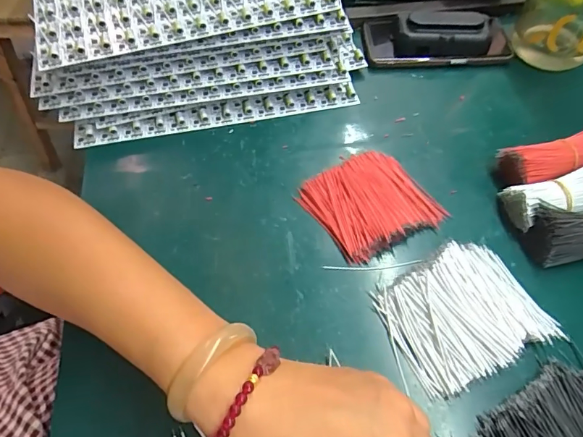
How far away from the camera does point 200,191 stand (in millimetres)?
386

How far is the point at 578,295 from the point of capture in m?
0.336

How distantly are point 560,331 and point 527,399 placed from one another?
0.070 meters

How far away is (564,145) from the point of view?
37.5 centimetres

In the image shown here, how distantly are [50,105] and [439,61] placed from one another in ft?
1.344

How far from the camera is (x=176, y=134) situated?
42.2cm

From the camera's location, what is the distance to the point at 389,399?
8.44 inches

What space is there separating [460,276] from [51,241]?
0.935 ft

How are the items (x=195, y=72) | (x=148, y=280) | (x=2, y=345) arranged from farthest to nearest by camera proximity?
(x=2, y=345) → (x=195, y=72) → (x=148, y=280)

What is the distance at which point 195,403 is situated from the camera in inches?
8.36

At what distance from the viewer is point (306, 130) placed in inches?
16.87

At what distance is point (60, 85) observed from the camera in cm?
40.3

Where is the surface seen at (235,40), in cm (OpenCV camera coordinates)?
(-5.5, -17.6, 41.6)

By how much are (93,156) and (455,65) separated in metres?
0.399

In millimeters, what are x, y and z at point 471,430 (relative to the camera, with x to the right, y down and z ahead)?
(122, 143, 283)

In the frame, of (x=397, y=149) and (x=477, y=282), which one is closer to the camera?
(x=477, y=282)

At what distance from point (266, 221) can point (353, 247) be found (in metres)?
0.079

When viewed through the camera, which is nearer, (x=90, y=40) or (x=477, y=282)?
(x=477, y=282)

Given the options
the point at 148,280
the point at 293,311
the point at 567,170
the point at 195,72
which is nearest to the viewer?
the point at 148,280

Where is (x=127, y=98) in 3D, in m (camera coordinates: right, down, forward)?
(-0.161, -0.119, 0.413)

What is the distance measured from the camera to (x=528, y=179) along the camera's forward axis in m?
0.367

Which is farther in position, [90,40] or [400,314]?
[90,40]

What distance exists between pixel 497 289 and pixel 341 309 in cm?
12.0
